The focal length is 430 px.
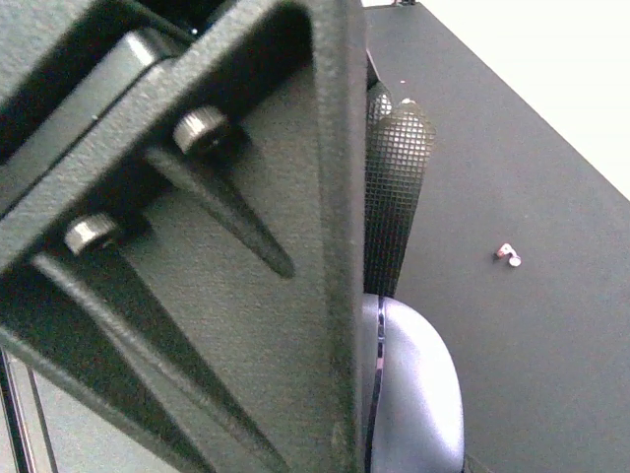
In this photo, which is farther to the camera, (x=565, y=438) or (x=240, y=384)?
(x=565, y=438)

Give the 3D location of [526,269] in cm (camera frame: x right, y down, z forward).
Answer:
(24.1, 3.8, 46.9)

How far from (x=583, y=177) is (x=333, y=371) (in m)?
0.65

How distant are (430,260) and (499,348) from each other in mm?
111

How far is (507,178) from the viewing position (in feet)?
1.81

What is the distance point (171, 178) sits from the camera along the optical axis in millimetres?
63

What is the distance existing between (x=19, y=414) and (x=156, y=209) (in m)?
0.34

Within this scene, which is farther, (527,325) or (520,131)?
(520,131)

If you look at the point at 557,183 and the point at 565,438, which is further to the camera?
the point at 557,183

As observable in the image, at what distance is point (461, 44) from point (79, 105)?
0.80 m

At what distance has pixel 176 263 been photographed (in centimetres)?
7.0

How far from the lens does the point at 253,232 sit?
2.57 inches

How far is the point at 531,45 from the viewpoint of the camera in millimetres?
654

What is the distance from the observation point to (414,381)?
0.288ft

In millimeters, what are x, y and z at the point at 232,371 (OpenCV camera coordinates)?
(-14, 23, 73)

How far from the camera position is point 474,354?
15.67 inches

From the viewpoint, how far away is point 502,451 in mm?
351
